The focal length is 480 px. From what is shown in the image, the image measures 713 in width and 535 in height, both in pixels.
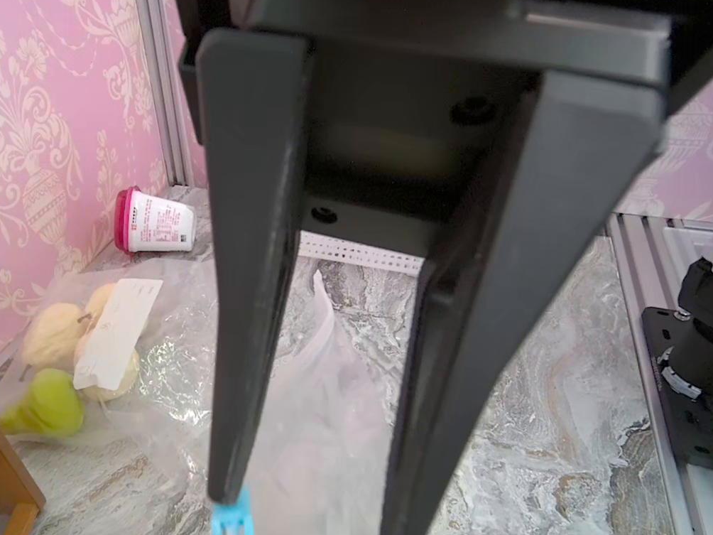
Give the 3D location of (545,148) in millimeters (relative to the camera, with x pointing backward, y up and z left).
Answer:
(-89, 17, -29)

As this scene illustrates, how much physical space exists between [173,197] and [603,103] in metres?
0.851

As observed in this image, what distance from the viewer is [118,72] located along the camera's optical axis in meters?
0.729

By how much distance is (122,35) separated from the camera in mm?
729

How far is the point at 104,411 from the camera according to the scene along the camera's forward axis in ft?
1.552

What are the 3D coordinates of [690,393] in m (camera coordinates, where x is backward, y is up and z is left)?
(-0.545, -0.118, -0.311)

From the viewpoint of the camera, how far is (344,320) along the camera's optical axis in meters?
0.614

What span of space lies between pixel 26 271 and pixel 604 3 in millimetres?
687

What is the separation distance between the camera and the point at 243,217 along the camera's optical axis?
0.087 m

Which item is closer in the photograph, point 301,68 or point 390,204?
point 301,68

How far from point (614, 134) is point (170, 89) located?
0.882 metres

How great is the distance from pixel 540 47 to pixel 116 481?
47.3 cm

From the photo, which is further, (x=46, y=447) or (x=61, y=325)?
(x=61, y=325)

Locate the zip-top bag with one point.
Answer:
[329,431]

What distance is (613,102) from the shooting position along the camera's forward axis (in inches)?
3.55

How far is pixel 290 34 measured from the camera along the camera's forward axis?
0.091 meters

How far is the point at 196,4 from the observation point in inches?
3.96
